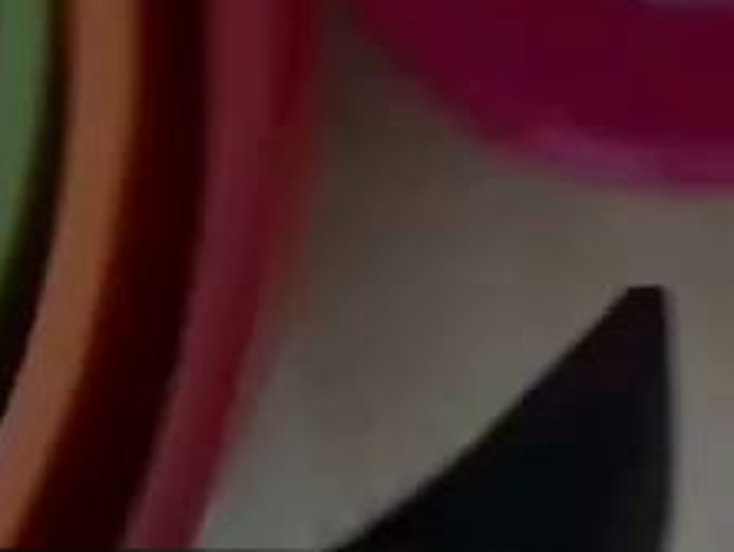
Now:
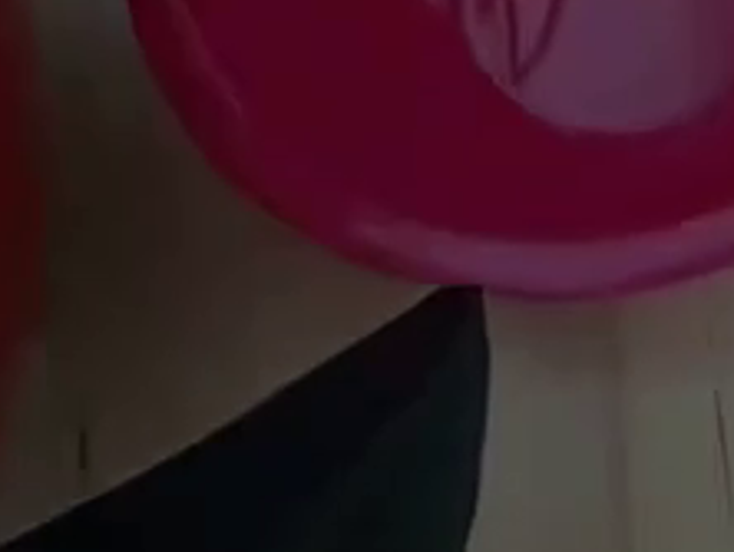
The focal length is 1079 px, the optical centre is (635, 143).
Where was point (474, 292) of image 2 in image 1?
on the gripper
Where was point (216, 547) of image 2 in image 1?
on the gripper
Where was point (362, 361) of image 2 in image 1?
on the gripper
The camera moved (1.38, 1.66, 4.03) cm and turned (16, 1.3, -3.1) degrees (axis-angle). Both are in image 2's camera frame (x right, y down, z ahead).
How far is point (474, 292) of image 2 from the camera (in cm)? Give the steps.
In image 1: it moves with the camera, so can't triangulate
Depth ≈ 10.6 cm
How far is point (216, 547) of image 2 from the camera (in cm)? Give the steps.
In image 1: it moves with the camera, so can't triangulate
Depth ≈ 5.8 cm
